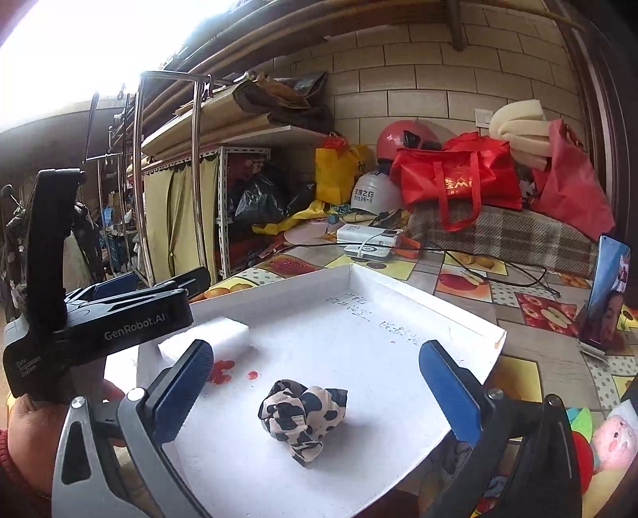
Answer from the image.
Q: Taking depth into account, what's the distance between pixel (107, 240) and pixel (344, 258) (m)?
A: Around 3.137 meters.
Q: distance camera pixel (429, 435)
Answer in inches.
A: Roughly 5.5 inches.
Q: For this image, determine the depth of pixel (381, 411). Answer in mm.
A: About 170 millimeters from the camera.
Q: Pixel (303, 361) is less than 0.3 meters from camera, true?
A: yes
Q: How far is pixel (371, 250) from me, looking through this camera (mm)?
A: Roughly 523 millimeters from the viewpoint.
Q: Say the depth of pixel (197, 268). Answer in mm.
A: It's 162 millimeters away.
